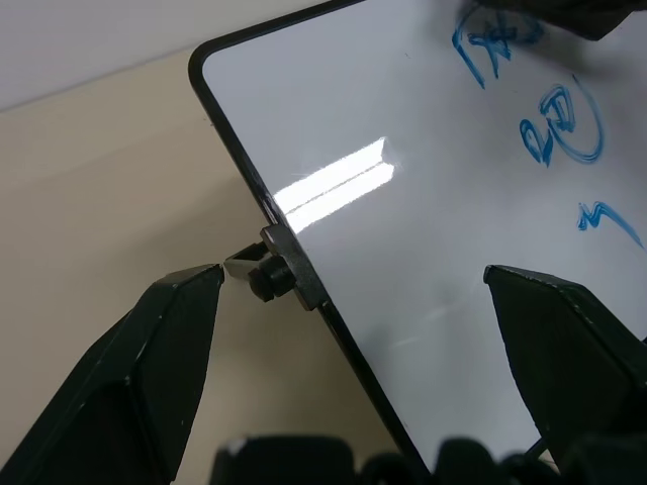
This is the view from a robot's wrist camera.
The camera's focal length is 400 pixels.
depth to the small dark knob @ (271, 278)	5.2 inches
the small dark knob @ (271, 278) to point (287, 158) dist	1.8 inches
point (287, 158) distance from viewpoint	5.8 inches
distance camera to point (273, 63)	6.0 inches
